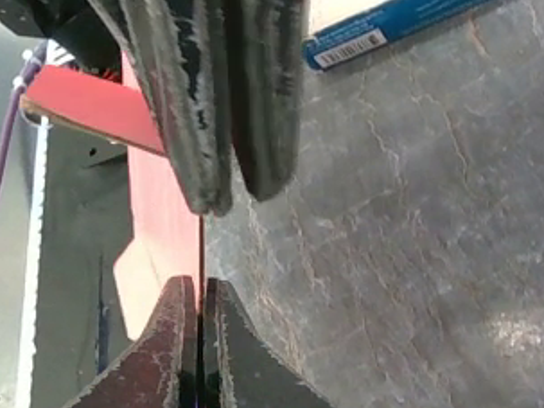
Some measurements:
how far the point at x=263, y=2 from the point at x=324, y=229
In inches, please. Number only.
11.6
Looking at this photo, is the point at x=263, y=2 or the point at x=99, y=74 farther from where the picture was taken?
point at x=99, y=74
distance from camera to the point at x=182, y=78? In inches, please. Number only.
3.4
What's the distance from my viewpoint to the point at x=309, y=256? In inches, please. Number only.
14.7
In the actual world, the point at x=99, y=74 is how far from the point at x=182, y=78? In inches, please. Number only.
16.6
please estimate depth for the point at x=324, y=229
In inches, please. Number only.
14.8
How far away from the viewer does the point at x=451, y=187 sit? In inches, please. Number only.
13.8
